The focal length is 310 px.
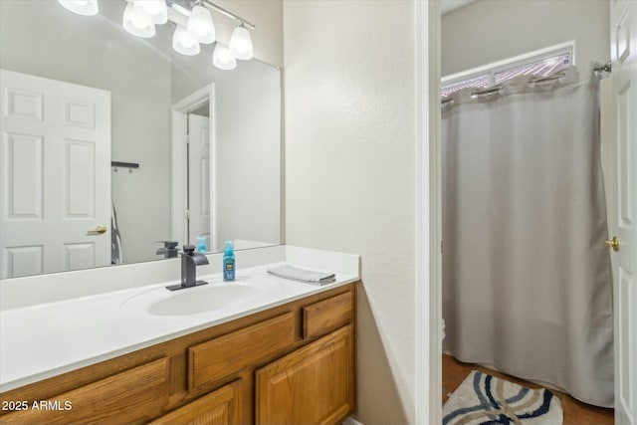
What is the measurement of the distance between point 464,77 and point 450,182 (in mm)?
964

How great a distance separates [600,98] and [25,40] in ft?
8.72

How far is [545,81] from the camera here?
1.85m

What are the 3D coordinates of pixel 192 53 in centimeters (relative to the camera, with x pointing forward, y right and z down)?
(143, -59, -74)

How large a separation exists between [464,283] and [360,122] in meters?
1.43

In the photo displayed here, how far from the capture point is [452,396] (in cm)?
177

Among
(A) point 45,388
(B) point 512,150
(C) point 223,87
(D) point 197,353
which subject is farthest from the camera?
(B) point 512,150

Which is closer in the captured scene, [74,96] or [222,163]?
[74,96]

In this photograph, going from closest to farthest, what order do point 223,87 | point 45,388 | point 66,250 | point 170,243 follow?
point 45,388 < point 66,250 < point 170,243 < point 223,87

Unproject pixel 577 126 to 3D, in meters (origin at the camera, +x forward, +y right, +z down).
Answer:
(1.75, 1.47, -0.49)

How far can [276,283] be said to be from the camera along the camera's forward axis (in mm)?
1333

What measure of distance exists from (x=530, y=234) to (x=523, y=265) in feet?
0.65

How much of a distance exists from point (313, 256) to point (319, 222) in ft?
0.61

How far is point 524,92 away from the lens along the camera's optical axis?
1.93 meters

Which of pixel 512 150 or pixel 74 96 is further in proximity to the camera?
pixel 512 150

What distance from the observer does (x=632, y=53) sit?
1110 millimetres

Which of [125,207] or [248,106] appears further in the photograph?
[248,106]

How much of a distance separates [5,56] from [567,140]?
259 cm

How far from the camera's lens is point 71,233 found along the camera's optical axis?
44.0 inches

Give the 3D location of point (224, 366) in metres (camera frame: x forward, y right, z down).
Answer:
(0.93, -0.28, 0.47)

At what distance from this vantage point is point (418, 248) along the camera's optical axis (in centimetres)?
126

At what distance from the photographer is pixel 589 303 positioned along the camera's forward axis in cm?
171

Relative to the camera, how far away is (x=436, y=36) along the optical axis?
1253 mm
